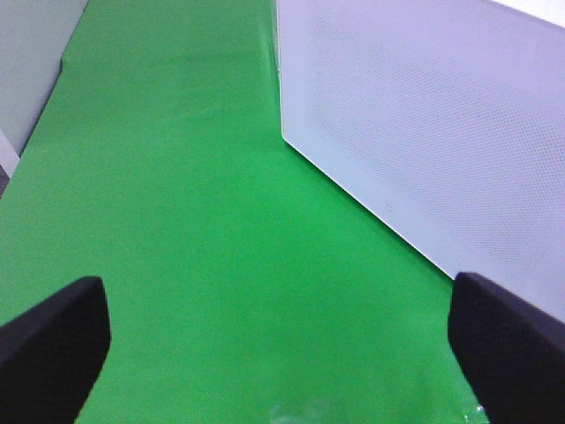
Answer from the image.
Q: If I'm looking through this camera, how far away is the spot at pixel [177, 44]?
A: The camera is 75.2 cm from the spot at pixel [177, 44].
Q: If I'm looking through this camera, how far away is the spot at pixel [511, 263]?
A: The camera is 34.3 cm from the spot at pixel [511, 263].
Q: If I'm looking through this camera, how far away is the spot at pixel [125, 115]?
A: The camera is 62.3 cm from the spot at pixel [125, 115].
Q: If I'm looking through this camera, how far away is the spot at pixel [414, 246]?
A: The camera is 44.0 cm from the spot at pixel [414, 246].
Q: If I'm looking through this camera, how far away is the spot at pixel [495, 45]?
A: The camera is 26.8 cm from the spot at pixel [495, 45].
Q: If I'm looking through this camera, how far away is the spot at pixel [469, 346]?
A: The camera is 11.2 cm from the spot at pixel [469, 346].
